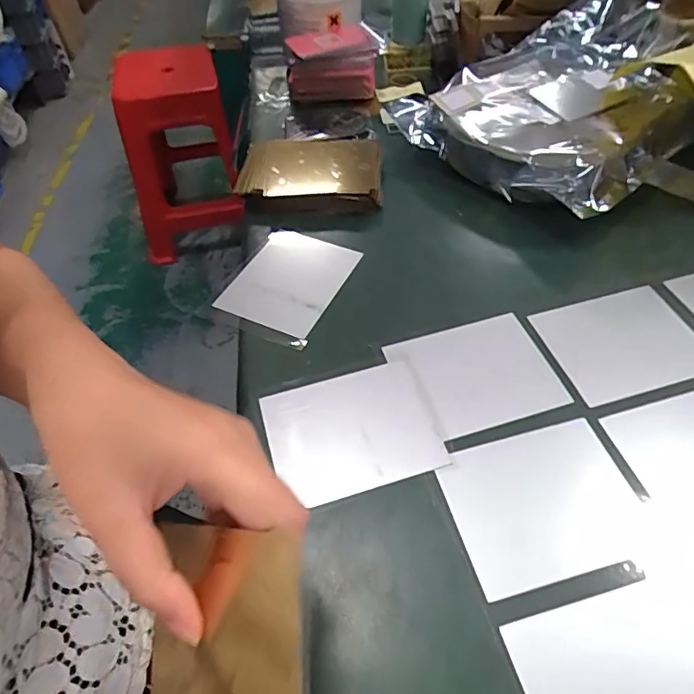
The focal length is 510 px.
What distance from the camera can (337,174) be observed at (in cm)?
45.3

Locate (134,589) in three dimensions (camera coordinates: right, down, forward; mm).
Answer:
(-79, 90, 189)

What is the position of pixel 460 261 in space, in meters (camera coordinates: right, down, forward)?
(0.089, -0.067, 0.395)

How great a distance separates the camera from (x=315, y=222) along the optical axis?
43.7 cm

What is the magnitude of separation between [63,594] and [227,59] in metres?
0.63

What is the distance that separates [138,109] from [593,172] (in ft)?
3.95

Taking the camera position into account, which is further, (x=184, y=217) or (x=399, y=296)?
(x=184, y=217)

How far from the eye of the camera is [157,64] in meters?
1.33

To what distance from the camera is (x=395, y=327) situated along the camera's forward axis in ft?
1.18

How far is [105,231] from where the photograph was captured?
152.0 centimetres

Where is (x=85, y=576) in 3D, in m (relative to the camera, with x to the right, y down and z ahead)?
(-0.166, 0.145, 0.322)

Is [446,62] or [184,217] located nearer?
[446,62]

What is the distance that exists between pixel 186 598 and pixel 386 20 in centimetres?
69.7

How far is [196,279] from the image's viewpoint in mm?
1470

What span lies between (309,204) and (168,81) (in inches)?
44.03

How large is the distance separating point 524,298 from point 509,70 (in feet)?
0.86

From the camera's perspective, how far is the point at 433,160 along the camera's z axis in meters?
0.48

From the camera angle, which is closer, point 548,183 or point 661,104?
point 548,183

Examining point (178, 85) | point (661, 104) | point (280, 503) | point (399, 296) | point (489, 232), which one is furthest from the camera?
point (178, 85)

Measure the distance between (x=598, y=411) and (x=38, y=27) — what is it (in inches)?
105.06

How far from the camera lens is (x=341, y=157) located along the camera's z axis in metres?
0.47

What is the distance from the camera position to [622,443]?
0.30 metres

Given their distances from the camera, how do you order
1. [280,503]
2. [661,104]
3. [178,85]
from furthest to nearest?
[178,85] > [661,104] > [280,503]
